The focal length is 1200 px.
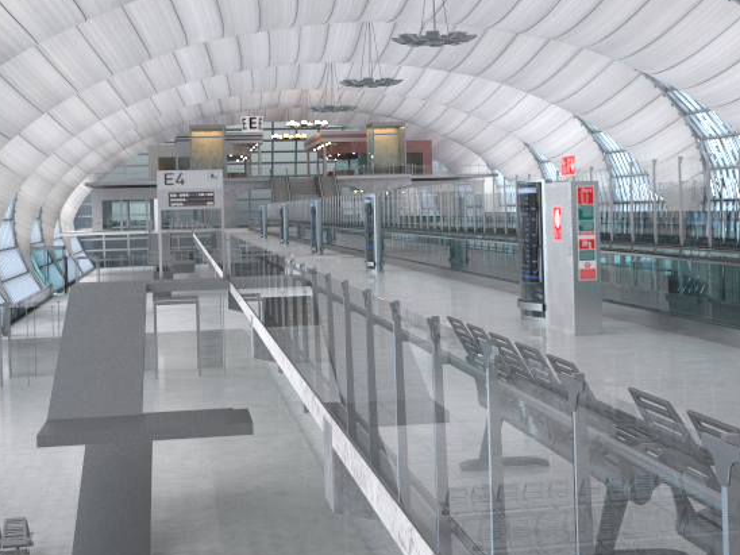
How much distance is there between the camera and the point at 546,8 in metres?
62.2

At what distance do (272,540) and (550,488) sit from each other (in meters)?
21.1

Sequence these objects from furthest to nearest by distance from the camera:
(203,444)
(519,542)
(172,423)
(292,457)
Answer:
(203,444)
(292,457)
(172,423)
(519,542)

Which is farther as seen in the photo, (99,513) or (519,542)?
(99,513)

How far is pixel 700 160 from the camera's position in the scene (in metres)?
16.9

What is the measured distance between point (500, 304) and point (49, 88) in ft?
149

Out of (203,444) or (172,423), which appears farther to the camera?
(203,444)

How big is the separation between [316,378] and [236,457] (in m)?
22.9

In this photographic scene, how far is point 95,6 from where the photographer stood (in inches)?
1705

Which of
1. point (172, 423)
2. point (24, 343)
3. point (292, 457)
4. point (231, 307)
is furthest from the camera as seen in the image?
point (24, 343)

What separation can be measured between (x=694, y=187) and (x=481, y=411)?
44.0 feet

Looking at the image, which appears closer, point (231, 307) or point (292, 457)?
point (231, 307)

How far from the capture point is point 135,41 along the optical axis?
5929 centimetres

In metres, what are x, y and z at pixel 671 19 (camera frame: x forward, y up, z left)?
(61.72, 13.50, -15.81)

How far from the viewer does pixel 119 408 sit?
22.3 meters

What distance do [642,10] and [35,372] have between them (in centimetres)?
3532

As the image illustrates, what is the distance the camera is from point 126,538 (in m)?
23.4

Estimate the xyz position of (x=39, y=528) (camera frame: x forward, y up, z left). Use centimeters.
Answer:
(2571, -526, 693)

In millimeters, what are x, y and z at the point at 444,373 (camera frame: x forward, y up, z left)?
(5130, -407, -320)

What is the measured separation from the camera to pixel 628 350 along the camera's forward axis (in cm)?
1255

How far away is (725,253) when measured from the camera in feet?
51.4

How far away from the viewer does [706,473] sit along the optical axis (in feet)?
8.45

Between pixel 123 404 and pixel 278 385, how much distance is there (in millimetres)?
23621
